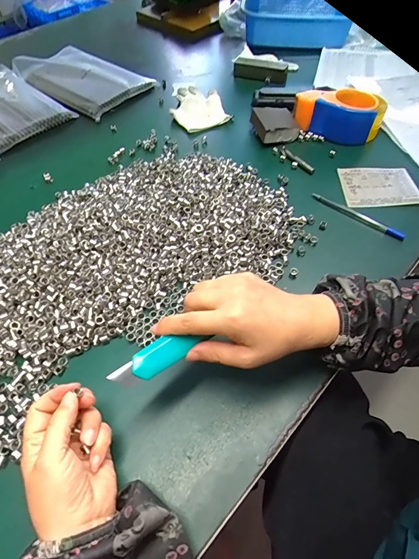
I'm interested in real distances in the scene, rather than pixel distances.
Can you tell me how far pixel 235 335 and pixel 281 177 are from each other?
350mm

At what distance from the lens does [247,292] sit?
26.8 cm

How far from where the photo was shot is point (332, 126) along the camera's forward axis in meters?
0.560

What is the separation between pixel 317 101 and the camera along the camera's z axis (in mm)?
551

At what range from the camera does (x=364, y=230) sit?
0.466m

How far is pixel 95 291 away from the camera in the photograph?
1.269 ft

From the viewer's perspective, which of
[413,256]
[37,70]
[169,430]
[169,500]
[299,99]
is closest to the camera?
[169,500]

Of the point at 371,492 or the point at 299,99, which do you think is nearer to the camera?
the point at 371,492

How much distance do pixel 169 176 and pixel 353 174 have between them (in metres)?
0.302

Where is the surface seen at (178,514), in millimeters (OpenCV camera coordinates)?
(-26, 202, 273)

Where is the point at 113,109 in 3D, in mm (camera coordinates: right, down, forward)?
(-208, -369, 688)

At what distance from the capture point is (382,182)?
515mm

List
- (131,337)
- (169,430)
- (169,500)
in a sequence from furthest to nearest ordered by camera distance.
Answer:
(131,337) → (169,430) → (169,500)

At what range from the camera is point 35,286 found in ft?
1.288

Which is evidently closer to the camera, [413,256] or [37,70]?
[413,256]

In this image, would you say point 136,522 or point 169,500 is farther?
point 169,500

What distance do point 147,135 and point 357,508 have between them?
0.640m

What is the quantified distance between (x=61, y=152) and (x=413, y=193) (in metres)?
0.613

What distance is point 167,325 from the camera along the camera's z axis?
272mm

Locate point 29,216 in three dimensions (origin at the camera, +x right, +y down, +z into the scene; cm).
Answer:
(-27.6, -9.7, 48.6)

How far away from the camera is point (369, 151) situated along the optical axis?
584 mm

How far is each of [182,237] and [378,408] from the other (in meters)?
0.359

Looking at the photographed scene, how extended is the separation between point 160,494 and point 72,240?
31.3 cm
